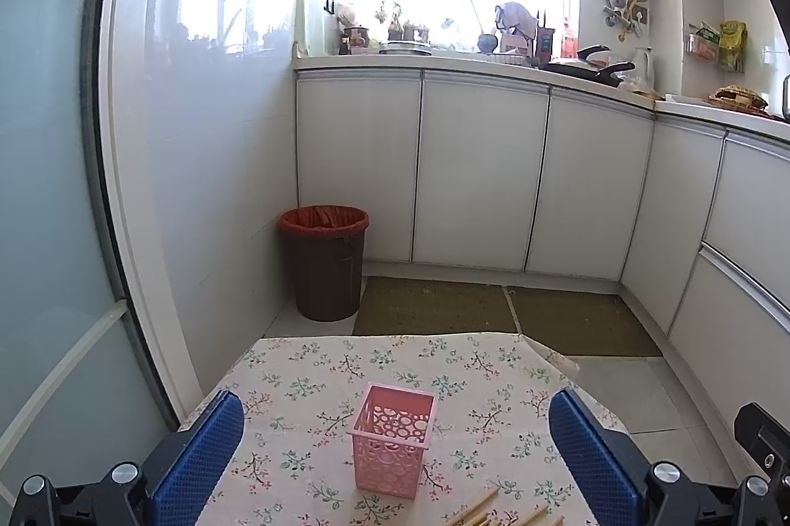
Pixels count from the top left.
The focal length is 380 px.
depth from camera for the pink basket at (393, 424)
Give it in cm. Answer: 40.0 cm from the camera.
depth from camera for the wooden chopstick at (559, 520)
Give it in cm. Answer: 32.7 cm, roughly.
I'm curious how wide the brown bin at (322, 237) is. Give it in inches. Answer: I'd put it at 8.7 in.
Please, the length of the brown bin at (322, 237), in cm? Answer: I'd say 36.9 cm.
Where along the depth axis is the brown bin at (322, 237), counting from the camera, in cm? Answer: Depth: 97.7 cm.
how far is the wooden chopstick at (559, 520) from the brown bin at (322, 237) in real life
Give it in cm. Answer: ~84.8 cm
